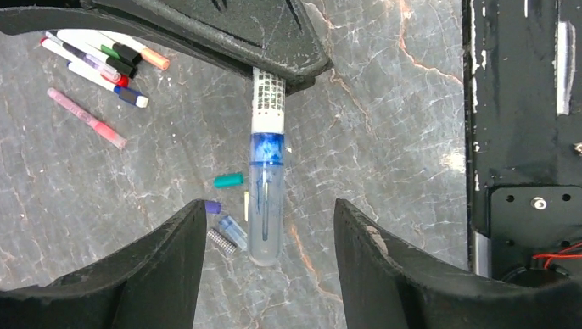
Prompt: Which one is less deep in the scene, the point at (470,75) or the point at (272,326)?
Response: point at (470,75)

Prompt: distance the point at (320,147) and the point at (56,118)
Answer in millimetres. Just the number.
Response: 330

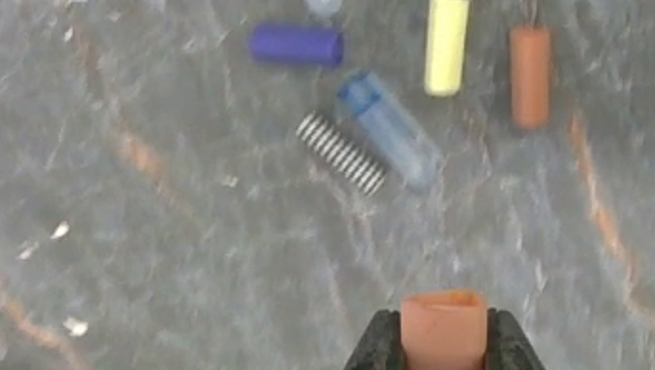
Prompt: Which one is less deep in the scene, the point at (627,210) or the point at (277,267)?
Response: point at (627,210)

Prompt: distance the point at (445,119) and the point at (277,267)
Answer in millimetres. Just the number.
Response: 95

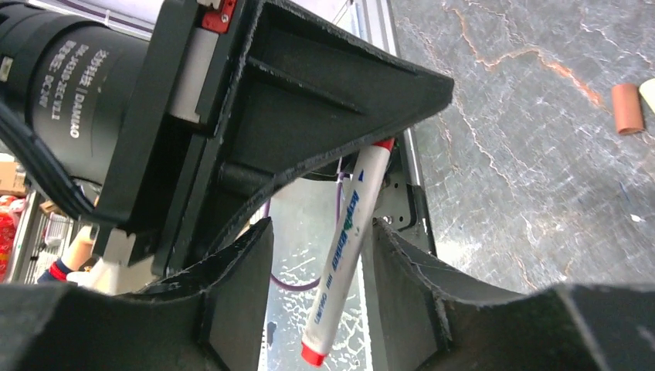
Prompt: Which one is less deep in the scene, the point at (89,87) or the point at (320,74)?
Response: point at (89,87)

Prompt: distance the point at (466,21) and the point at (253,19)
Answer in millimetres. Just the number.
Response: 307

